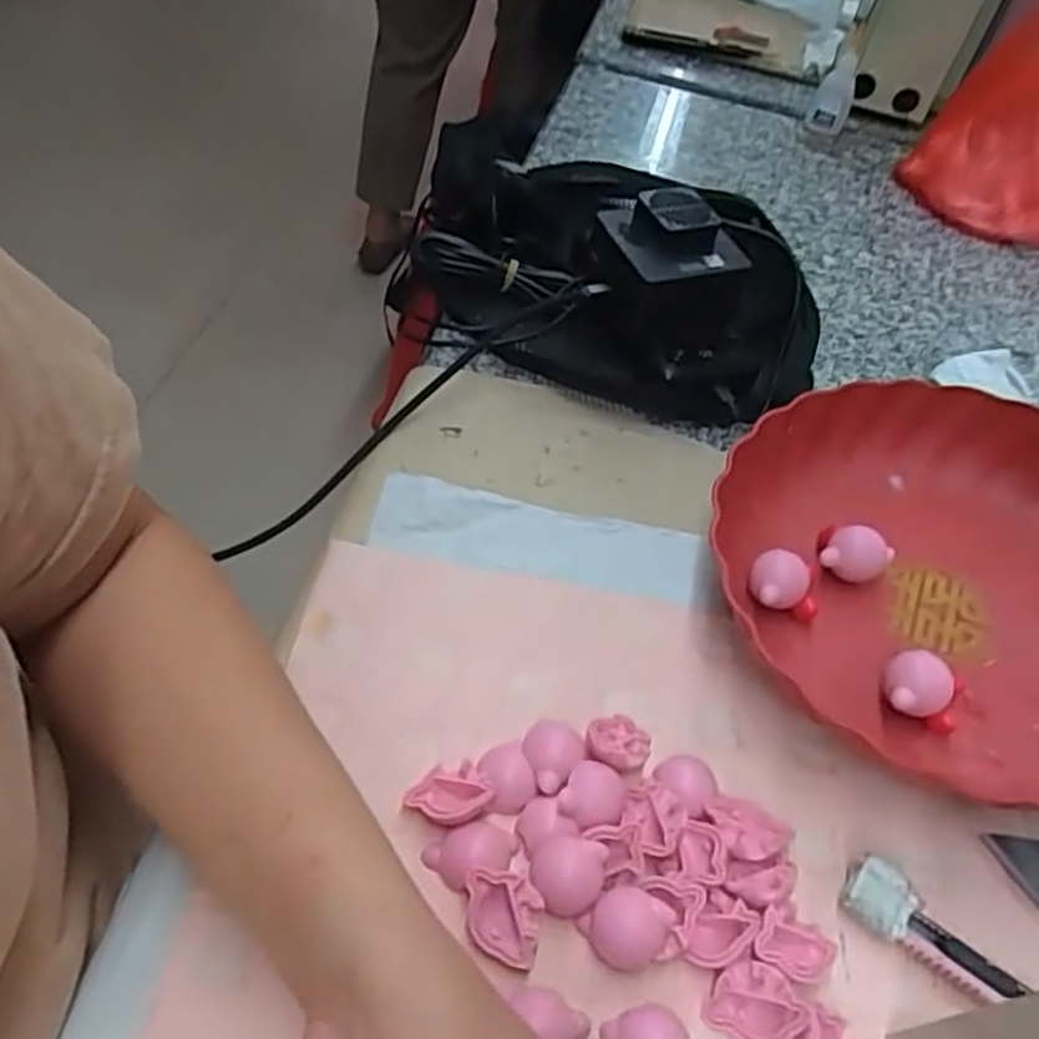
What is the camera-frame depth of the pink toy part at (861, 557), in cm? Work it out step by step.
Edges: (818, 554), (895, 554)
Real size parallel to the image plane ~ 4.0 cm
Size in pixels = 895 - 818 = 77 px
Focal length ~ 840 px
Distance from the camera = focal length * real size / size in pixels = 840 * 4.0 / 77 = 43.6 cm
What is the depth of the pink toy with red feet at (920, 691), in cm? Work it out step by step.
Edges: (929, 651), (929, 728)
Real size parallel to the image plane ~ 3.6 cm
Size in pixels = 728 - 651 = 77 px
Distance from the camera = focal length * real size / size in pixels = 840 * 3.6 / 77 = 39.3 cm
